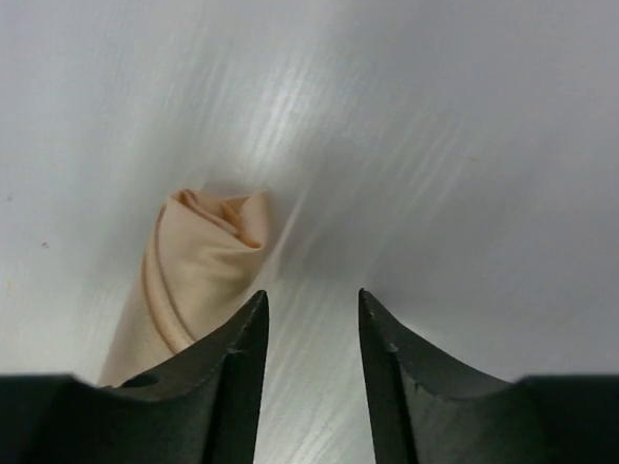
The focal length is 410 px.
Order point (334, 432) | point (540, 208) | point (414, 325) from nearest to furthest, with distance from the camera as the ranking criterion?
point (540, 208), point (414, 325), point (334, 432)

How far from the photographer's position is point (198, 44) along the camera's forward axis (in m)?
0.147

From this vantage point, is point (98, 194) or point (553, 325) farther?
point (98, 194)

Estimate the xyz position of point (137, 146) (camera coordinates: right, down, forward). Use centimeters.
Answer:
(-7.1, -3.5, 17.0)

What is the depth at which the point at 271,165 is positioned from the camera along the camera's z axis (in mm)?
151

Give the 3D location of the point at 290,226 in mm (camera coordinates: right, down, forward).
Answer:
(-7, -2, 156)

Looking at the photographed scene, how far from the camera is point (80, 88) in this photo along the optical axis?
0.565ft

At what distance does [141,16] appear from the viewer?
152 mm

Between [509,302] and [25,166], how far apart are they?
219 mm

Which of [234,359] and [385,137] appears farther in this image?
[385,137]

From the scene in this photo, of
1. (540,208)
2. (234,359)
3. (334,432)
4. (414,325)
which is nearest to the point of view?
(234,359)

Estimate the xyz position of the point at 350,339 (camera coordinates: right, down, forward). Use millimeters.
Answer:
(16, 42, 161)

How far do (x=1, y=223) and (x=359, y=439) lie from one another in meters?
0.211

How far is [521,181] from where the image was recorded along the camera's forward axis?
0.122 meters

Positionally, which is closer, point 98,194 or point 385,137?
point 385,137

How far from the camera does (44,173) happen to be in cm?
19.5

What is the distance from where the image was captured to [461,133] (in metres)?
0.124

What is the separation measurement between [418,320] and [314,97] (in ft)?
0.283

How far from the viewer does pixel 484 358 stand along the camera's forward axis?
143 millimetres

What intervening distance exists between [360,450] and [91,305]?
0.492 feet

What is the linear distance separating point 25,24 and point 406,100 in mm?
161

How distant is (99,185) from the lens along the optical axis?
0.185 m

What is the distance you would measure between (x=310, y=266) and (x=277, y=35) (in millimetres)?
82
